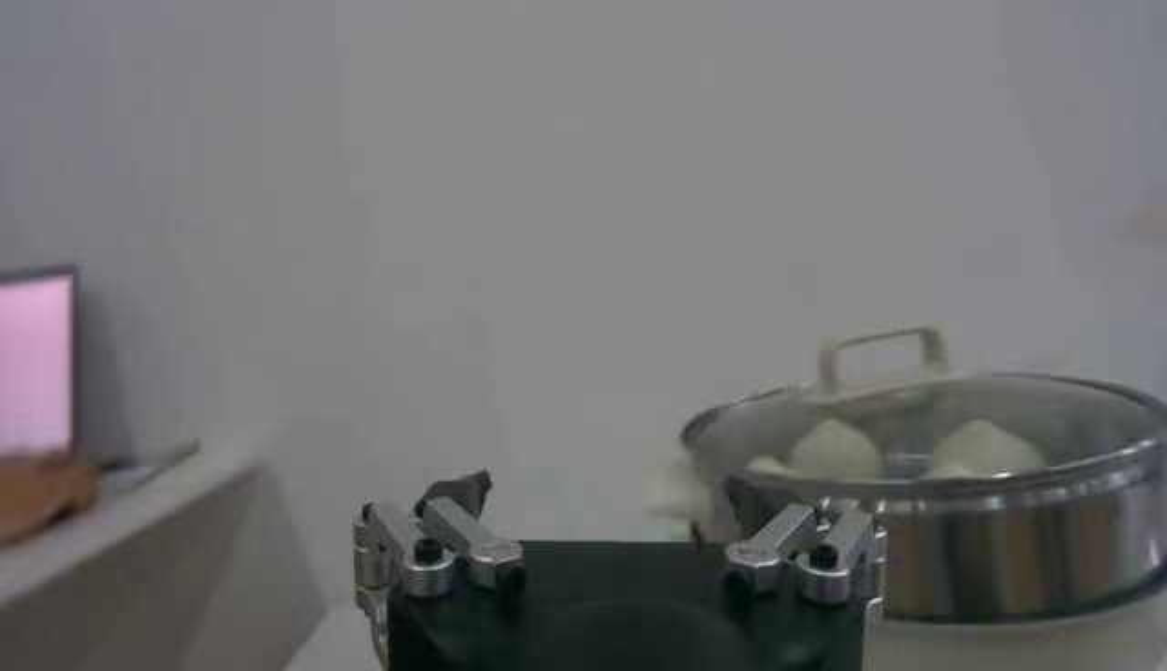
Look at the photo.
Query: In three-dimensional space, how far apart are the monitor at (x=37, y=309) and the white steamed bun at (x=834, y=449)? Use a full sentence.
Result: Measured in 3D, the distance from the monitor at (x=37, y=309) to the white steamed bun at (x=834, y=449) is 881 millimetres.
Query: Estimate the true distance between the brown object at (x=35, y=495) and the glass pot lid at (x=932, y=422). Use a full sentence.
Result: The Euclidean distance from the brown object at (x=35, y=495) to the glass pot lid at (x=932, y=422) measures 754 millimetres.
